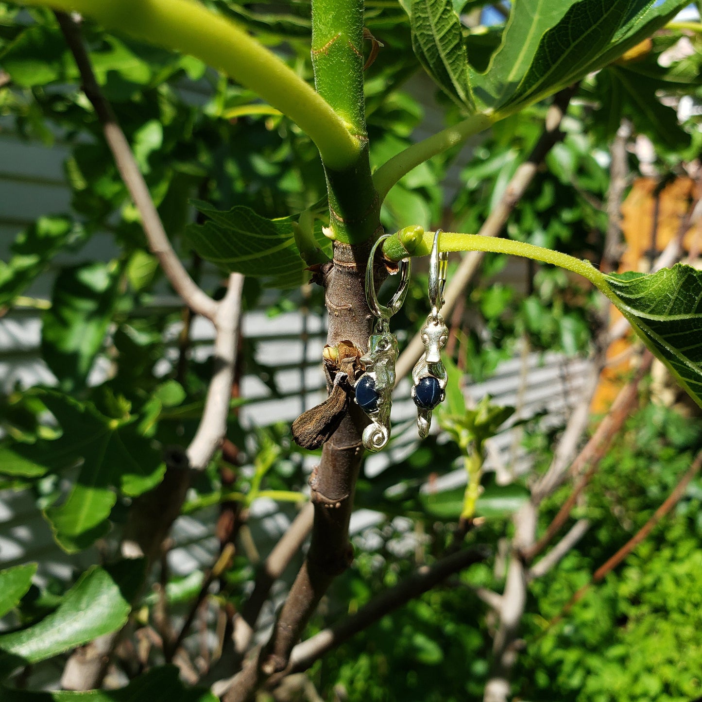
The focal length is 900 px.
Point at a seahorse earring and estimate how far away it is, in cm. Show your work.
Pixel: (380, 358)
Edges: (373, 451), (388, 233)
Span in the image = √((388 − 373)² + (451 − 233)²) = 219 px
Actual span ≈ 4.1 cm
Depth = focal length × actual span / span in the image = 900 × 4.1 / 219 = 16.8 cm
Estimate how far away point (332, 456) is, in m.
0.180
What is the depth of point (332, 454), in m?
0.180
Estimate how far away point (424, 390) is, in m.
0.172
